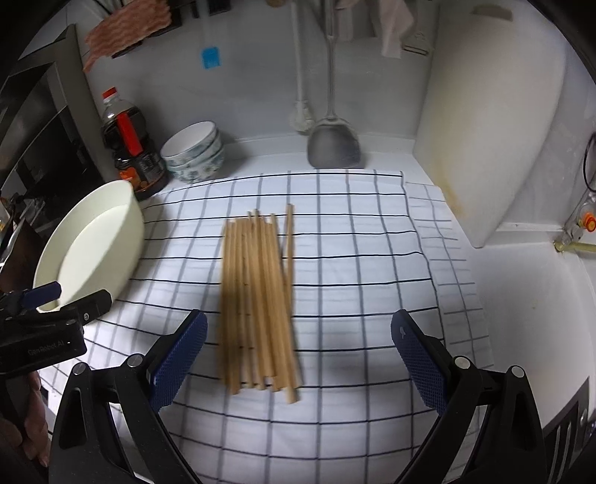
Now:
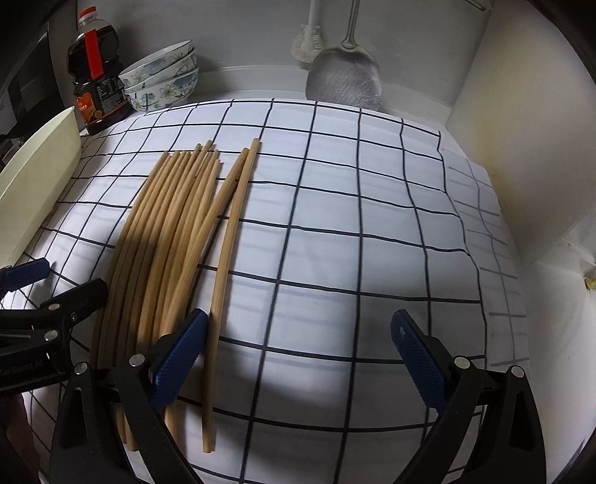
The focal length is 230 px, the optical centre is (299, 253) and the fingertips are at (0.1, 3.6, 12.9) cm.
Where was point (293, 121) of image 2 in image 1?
[306, 188]
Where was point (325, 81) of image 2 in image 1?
[320, 151]
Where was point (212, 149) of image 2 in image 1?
[259, 214]
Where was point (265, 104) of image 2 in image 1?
[285, 177]
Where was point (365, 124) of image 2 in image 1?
[351, 180]
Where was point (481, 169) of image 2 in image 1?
[436, 189]
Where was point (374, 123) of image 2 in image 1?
[357, 179]
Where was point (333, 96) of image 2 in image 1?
[327, 159]
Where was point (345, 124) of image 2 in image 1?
[339, 183]
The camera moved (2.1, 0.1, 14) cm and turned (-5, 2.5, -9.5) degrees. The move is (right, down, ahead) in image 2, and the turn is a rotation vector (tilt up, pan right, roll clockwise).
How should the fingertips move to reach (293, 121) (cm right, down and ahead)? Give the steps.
In image 1: (306, 188)
Lens distortion: too large to triangulate
Depth by eye: about 20.4 cm
Right of the camera: about -0.6 cm
Down from the camera: about -13.3 cm
From the fingertips = (right, down, depth) - fingertips = (-0.6, -13.3, 20.4) - (0.1, 3.6, 12.9) = (-0.7, -16.9, 7.5) cm
If I closed now, would that point be between the fingertips? no
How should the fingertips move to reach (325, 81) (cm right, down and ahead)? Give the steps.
In image 1: (320, 151)
Lens distortion: too large to triangulate
Depth by eye: about 20.6 cm
Right of the camera: about 2.9 cm
Down from the camera: about -19.6 cm
From the fingertips = (right, down, depth) - fingertips = (2.9, -19.6, 20.6) - (0.1, 3.6, 12.9) = (2.8, -23.2, 7.7) cm
If I closed now, would that point be between the fingertips? no
